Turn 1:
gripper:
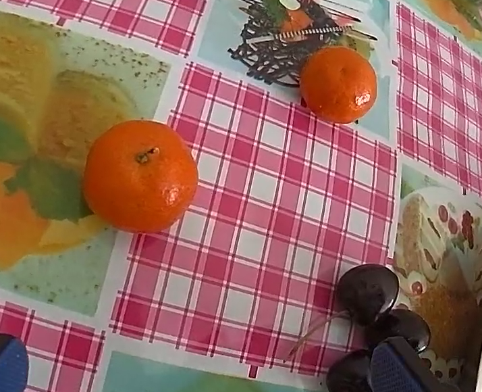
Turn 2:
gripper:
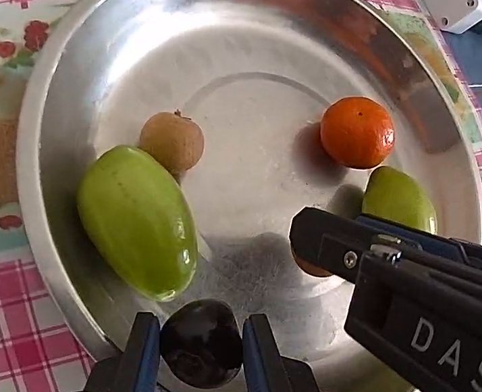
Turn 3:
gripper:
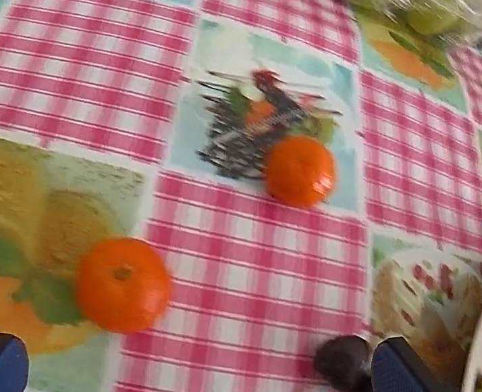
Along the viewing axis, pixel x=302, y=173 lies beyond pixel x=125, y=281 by 5.3 cm.
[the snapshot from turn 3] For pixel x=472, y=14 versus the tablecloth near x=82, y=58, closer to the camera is the tablecloth near x=82, y=58.
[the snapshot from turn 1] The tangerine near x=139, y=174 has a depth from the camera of 12.8 cm.
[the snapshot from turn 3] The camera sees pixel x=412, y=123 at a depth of 29.1 cm.
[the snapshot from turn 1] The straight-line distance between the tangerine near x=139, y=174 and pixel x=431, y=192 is 17.1 cm.
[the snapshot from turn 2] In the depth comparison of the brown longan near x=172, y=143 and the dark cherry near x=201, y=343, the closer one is the dark cherry.
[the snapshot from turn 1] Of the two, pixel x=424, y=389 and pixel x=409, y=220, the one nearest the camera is pixel x=424, y=389.
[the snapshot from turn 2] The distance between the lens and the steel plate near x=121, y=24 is 16.3 cm.
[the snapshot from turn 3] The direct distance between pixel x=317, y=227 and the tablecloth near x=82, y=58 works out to 16.7 cm.
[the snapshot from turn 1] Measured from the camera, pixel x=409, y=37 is 25.4 cm away.
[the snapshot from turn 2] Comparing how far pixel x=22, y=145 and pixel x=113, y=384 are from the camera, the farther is pixel x=22, y=145.
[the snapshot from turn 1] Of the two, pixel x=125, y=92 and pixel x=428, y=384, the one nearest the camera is pixel x=428, y=384.
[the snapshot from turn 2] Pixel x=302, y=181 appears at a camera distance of 20.0 cm.
